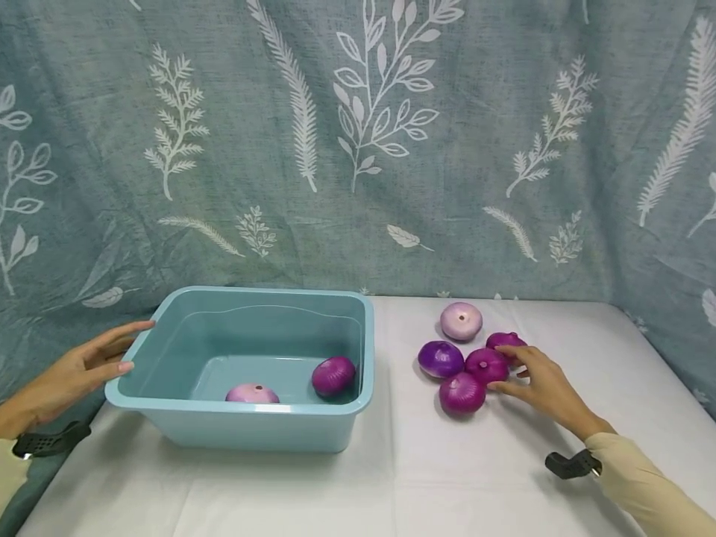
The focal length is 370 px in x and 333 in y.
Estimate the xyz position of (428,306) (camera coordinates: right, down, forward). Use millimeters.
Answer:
(153, 92, 798)

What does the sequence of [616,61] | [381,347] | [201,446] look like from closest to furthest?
[616,61]
[201,446]
[381,347]

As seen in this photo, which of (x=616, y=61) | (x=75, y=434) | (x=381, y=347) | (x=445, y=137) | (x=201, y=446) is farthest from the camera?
(x=381, y=347)

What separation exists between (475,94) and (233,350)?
61.4 centimetres

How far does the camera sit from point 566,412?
49.9cm

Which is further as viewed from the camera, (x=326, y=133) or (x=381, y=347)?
(x=381, y=347)

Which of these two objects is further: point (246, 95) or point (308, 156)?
point (308, 156)

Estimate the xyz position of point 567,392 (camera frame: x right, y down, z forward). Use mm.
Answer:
(294, 193, 515)

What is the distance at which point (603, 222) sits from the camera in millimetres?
688

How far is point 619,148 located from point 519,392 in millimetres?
433

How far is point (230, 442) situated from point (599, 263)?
78.4cm

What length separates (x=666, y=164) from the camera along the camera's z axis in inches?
22.09

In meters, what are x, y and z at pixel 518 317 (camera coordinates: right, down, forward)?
(0.353, 0.119, 0.806)

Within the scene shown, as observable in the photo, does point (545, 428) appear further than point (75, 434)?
Yes

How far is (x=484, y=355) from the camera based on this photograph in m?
0.633

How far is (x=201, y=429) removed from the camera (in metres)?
0.522

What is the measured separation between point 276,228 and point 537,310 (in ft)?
1.987

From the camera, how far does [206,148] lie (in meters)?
0.621

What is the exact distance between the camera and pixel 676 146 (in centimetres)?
54.7

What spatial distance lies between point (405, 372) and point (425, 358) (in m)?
0.054

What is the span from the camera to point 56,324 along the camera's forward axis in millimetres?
543

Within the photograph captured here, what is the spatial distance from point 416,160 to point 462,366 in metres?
0.399

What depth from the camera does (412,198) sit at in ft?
2.132
